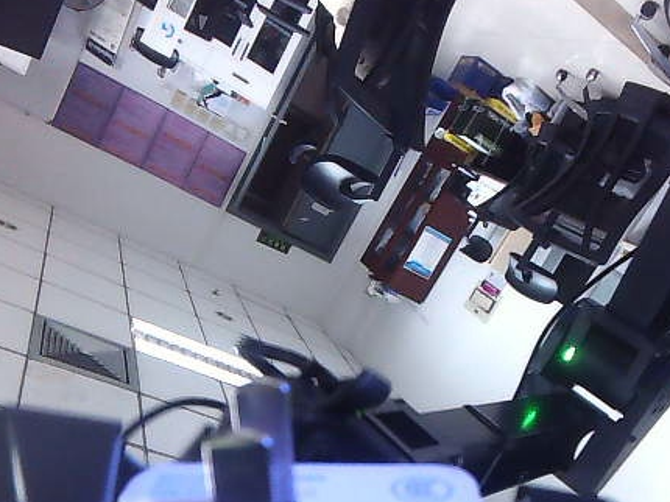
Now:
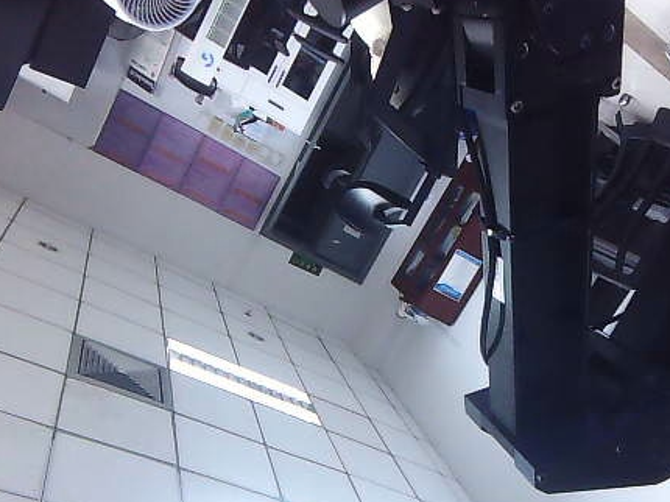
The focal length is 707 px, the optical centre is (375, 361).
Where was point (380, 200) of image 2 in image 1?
[346, 174]
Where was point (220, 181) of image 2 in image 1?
[184, 157]
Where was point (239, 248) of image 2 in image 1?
[205, 226]
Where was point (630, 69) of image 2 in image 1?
[598, 44]
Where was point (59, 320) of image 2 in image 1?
[20, 300]
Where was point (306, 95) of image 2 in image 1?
[271, 69]
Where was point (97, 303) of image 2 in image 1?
[58, 282]
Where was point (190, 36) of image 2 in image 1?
[150, 6]
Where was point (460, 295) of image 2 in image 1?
[430, 272]
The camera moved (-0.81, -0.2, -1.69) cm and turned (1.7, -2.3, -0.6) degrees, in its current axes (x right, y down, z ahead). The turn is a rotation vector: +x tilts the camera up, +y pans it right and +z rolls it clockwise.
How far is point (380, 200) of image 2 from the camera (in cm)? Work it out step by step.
Match in image 1: (346, 174)
Lens distortion: small
With the camera's turn undone = (346, 174) rotated by (-1.7, 2.3, 0.6) degrees = (376, 196)
Parallax in x = 376 − 380 = -4 px, too small to triangulate
Estimated depth ≈ 185.5 cm
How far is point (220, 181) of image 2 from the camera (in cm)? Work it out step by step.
Match in image 1: (184, 157)
Lens distortion: small
With the camera's turn undone = (184, 157) rotated by (-1.7, 2.3, 0.6) degrees = (218, 180)
Parallax in x = 218 − 220 = -2 px, too small to triangulate
Estimated depth ≈ 610.4 cm
